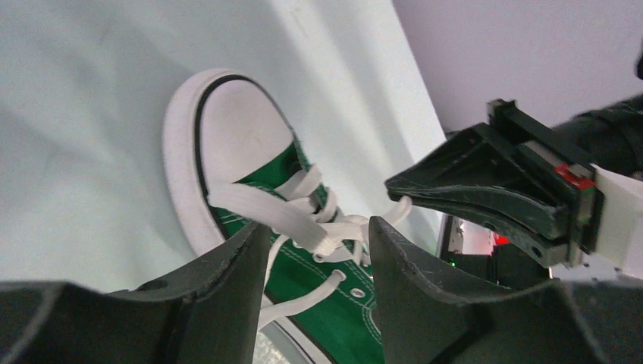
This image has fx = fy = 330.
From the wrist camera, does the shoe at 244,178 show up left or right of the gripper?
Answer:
left
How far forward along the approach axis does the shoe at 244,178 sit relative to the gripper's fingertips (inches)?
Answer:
1.3 in
